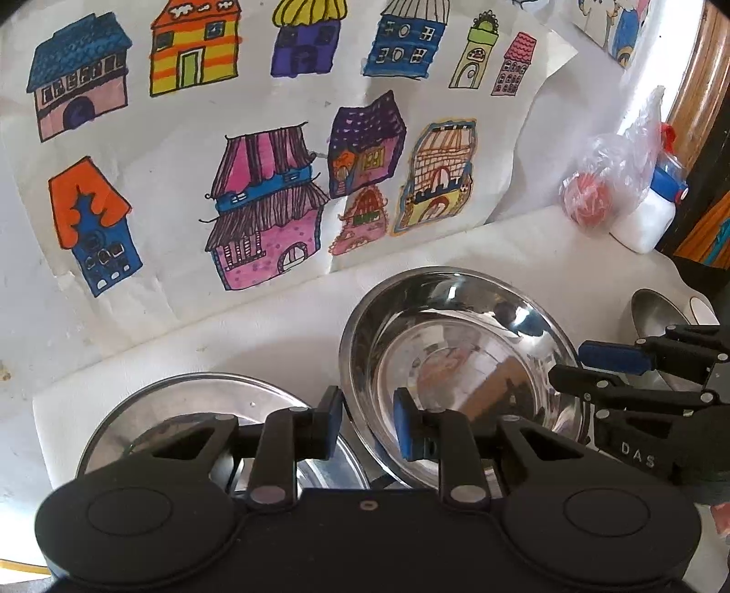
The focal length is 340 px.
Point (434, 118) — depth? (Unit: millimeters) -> Approximately 208 mm.
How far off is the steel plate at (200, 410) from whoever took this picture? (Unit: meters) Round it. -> 0.17 m or so.
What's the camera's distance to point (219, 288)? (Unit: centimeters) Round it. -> 21 cm, roughly.
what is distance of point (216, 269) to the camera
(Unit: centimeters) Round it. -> Depth: 20 cm.
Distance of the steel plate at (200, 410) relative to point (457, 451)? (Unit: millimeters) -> It's about 147 mm.
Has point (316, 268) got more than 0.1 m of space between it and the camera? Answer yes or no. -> yes
